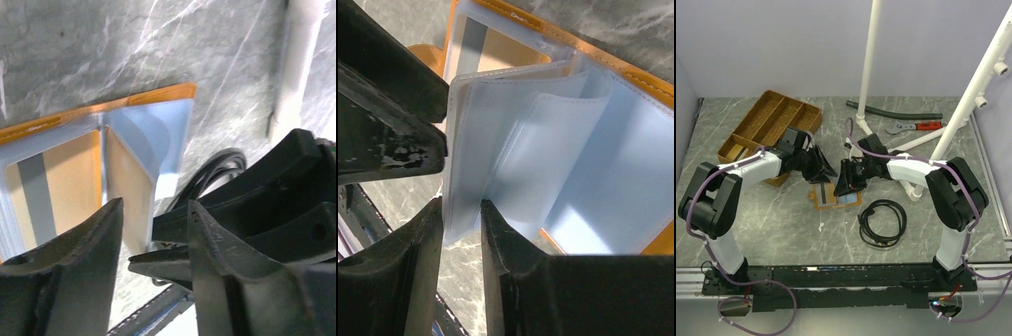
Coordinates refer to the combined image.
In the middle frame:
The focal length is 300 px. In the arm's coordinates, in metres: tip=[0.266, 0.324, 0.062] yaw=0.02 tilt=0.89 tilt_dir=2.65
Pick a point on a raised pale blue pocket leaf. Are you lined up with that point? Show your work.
Raised pale blue pocket leaf: pixel (472, 161)
Where the gripper would land if lowered straight down: (516, 176)
Error right in the picture ~ 0.015 m (measured parallel to the ground, though from here the point appears left of the landing spot)
Error up in the picture ~ 0.031 m
Picture right, in the arm's axes = (cos(yaw), sin(yaw)) = (cos(0.02), sin(0.02)) = (1.000, 0.020)
Picture up, in the arm's axes = (-sin(yaw), cos(yaw)) = (-0.020, 1.000)
Move = error right * picture right + error up * picture up = 0.015 * (1.000, 0.020) + 0.031 * (-0.020, 1.000) = (0.014, 0.031) m
Goal = tip + move = (0.266, 0.324) + (0.014, 0.031) = (0.280, 0.355) m
Length of the move = sqrt(0.014**2 + 0.031**2) = 0.034 m
Lined up (within 0.02 m)? 0.034 >= 0.02, so no
